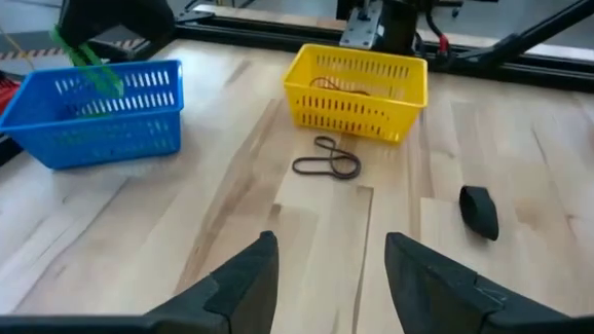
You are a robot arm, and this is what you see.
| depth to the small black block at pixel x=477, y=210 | 27.8 cm |
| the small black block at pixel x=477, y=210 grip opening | 2.7 cm |
